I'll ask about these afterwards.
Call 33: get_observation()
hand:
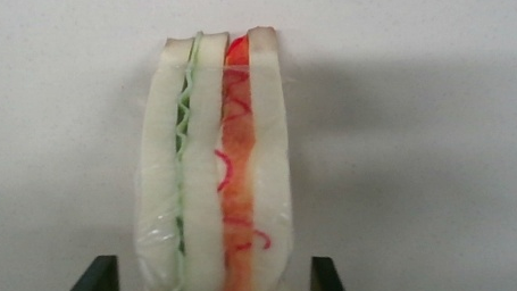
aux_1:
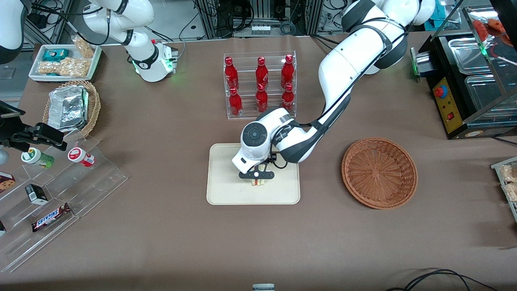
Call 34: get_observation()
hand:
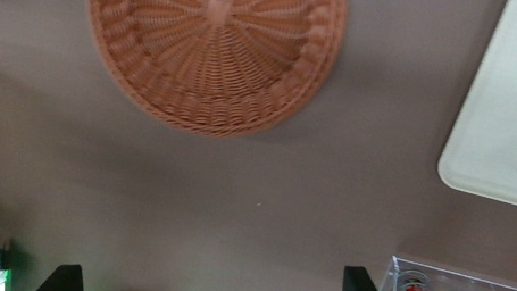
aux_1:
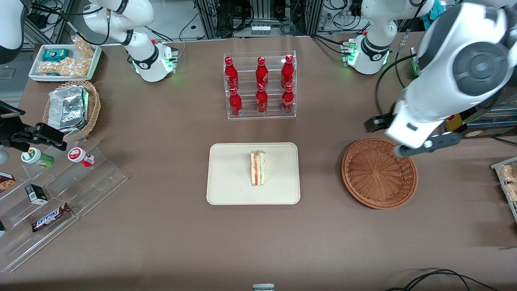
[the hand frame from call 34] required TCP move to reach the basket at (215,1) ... 0.027 m to the left, 0.144 m up and 0.393 m forward
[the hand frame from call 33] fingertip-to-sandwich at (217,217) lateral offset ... 0.003 m to the right
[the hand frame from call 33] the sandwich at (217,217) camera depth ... 0.121 m
